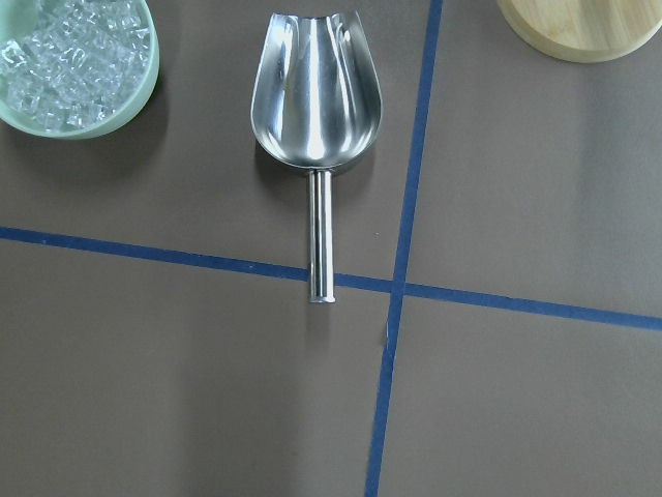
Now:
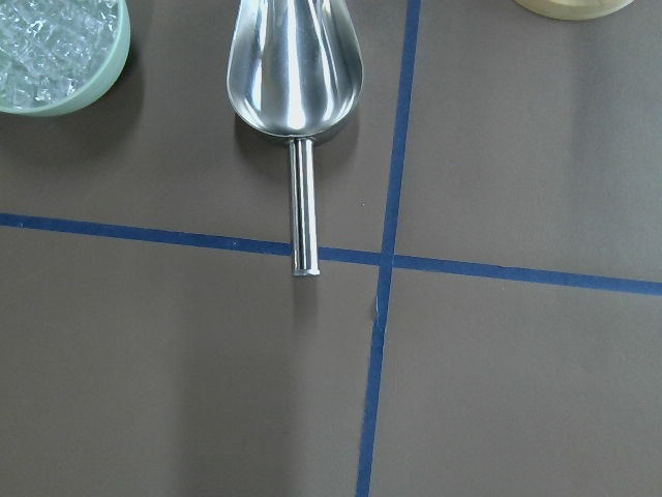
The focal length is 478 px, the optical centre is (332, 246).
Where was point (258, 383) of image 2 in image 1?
[269, 404]
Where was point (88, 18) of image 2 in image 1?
[119, 47]
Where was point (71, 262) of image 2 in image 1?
[92, 280]
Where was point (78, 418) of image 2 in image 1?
[91, 433]
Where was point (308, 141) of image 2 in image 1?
[327, 172]
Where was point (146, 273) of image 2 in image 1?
[164, 293]
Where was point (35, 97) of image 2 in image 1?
[66, 121]
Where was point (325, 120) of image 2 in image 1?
[343, 152]
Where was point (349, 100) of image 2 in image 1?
[366, 134]
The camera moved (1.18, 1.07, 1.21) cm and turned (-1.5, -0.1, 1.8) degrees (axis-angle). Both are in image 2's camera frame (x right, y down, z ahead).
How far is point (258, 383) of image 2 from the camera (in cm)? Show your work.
In image 1: (269, 404)
Lens distortion: small
Without the rotation = (269, 404) rotated by (1.5, 0.1, -1.8) degrees = (275, 392)
Parallax in x = 275 - 258 = 17 px
Pixels from centre = 275 - 332 = -57 px
Depth = (focal length * move right - pixels from centre * move ahead) / parallax = (478 * 1.18 - (-57) * 1.21) / 17 = (564.04 - (-68.97)) / 17 = 633.01 / 17 = 37.2 cm
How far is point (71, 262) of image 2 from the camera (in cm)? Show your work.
In image 1: (92, 280)
Lens distortion: small
Without the rotation = (92, 280) rotated by (1.5, 0.1, -1.8) degrees = (94, 275)
Parallax in x = 94 - 71 = 23 px
Pixels from centre = 94 - 332 = -238 px
Depth = (focal length * move right - pixels from centre * move ahead) / parallax = (478 * 1.18 - (-238) * 1.21) / 23 = (564.04 - (-287.98)) / 23 = 852.02 / 23 = 37.0 cm
